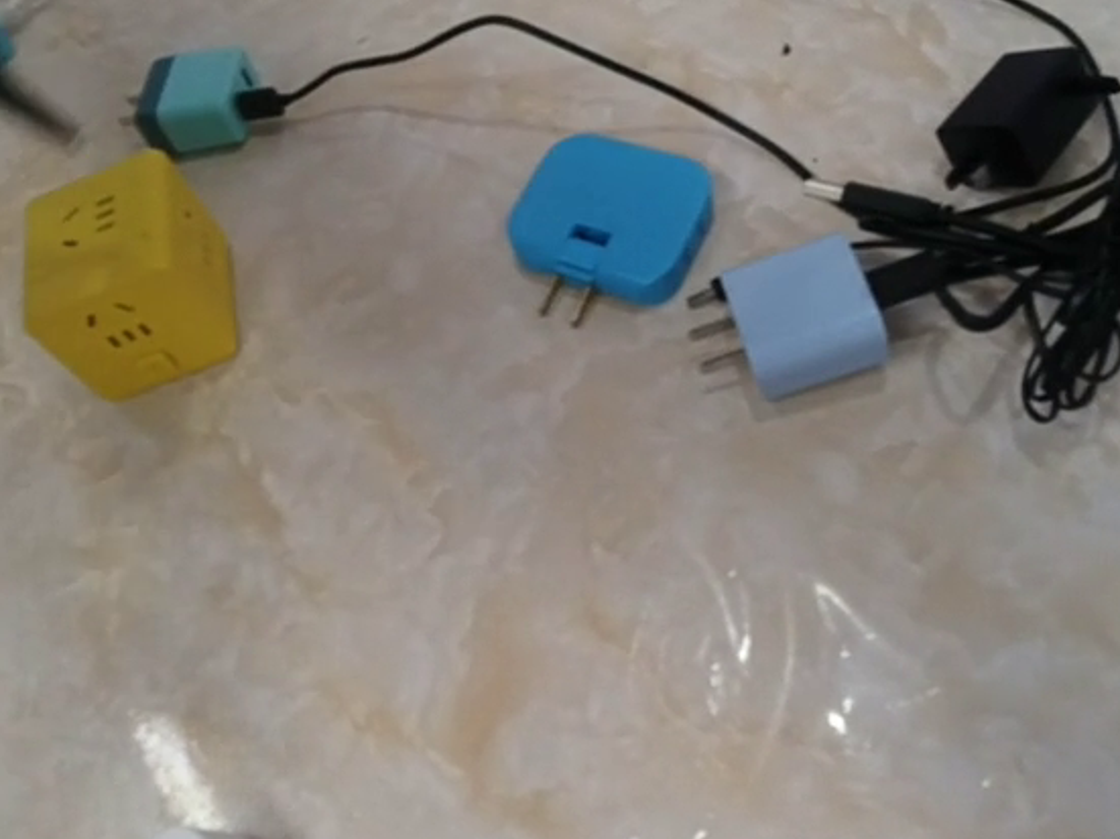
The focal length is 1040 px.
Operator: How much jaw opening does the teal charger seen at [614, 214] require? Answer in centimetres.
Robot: 6.7
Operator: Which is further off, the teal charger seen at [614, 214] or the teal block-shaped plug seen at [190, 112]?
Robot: teal block-shaped plug
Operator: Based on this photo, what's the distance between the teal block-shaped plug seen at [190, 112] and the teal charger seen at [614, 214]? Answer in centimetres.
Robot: 19.2
